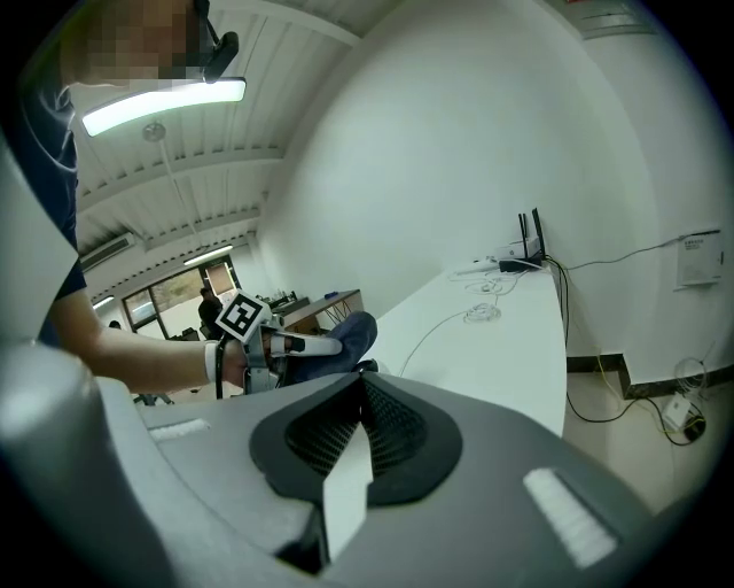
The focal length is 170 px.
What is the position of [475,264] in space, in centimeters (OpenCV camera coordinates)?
(57.9, -12.5, 82.6)

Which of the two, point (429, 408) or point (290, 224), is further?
point (290, 224)

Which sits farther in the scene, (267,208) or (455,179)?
(267,208)

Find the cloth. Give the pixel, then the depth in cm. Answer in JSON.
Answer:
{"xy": [353, 332], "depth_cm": 25.9}

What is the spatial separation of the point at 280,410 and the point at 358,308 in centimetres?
172.7

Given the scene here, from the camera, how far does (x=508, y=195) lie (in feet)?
2.046

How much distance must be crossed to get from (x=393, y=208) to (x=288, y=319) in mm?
1288

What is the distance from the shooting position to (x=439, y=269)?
1053 mm

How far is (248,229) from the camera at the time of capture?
351.3cm

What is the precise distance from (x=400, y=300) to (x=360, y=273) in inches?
17.88

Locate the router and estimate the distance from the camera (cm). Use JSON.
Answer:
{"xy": [523, 261], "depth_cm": 51.3}

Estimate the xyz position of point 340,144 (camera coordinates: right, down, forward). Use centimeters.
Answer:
(-20.7, -115.8, 115.0)

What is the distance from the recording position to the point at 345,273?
174.5 cm

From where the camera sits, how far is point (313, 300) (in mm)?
2524

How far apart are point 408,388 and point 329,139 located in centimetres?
175.5

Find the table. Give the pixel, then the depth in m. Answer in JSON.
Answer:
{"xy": [505, 343], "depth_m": 0.287}

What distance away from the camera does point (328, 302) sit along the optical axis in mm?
1633

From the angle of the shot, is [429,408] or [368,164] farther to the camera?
[368,164]

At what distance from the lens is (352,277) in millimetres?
1691

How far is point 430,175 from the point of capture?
84.6 cm
